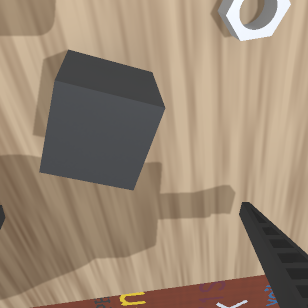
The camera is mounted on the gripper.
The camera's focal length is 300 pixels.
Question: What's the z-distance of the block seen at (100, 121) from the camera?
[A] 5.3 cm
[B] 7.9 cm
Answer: [B]

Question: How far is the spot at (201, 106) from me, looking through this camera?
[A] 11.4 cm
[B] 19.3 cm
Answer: [A]

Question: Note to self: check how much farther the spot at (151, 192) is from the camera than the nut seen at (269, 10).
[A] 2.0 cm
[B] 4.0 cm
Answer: [B]

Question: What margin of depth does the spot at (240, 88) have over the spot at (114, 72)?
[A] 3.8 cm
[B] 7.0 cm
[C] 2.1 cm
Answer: [C]

